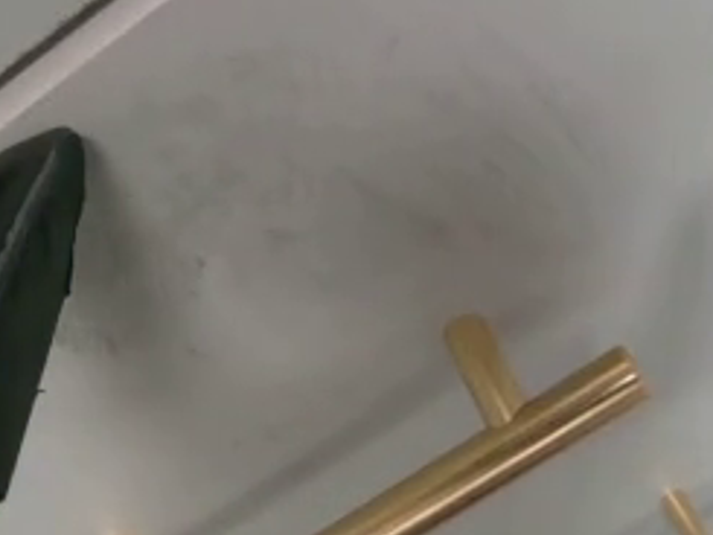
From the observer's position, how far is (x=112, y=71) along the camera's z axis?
0.135 meters

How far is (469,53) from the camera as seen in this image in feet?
0.495

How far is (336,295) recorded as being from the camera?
185 millimetres

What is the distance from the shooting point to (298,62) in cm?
14.3

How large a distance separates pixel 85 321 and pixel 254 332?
0.033 metres

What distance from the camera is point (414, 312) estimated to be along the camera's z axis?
7.71 inches

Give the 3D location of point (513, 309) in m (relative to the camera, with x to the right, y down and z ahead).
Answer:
(0.034, 0.009, 0.205)

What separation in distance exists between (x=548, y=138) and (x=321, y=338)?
0.060 metres

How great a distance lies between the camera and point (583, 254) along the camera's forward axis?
0.199 m

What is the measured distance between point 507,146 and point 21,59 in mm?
84

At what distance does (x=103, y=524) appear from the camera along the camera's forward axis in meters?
0.216

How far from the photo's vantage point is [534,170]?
0.579 feet

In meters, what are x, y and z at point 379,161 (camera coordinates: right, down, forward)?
(0.004, -0.018, 0.162)

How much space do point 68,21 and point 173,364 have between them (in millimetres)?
77

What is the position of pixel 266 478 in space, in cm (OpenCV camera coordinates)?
(-2.0, 4.7, 22.1)

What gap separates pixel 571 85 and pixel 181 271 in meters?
0.075

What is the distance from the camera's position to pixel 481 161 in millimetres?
170

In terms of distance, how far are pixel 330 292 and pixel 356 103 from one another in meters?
0.045
